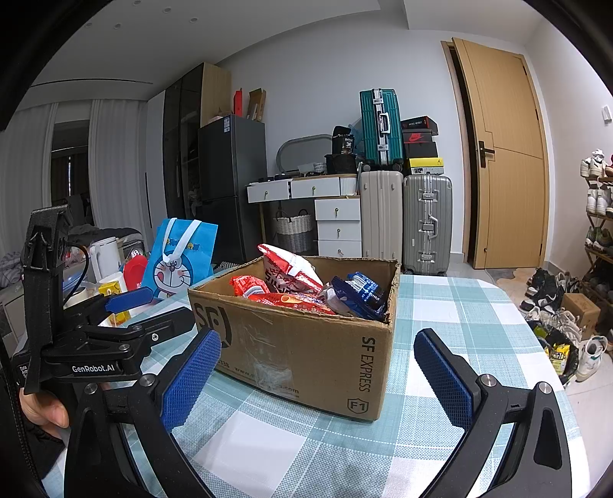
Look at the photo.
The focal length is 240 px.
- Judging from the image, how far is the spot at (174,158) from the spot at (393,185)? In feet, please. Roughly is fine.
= 8
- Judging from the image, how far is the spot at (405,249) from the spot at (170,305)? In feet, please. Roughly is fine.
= 5
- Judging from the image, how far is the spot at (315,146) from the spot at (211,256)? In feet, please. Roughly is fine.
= 6
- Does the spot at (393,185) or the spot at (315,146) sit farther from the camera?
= spot at (315,146)
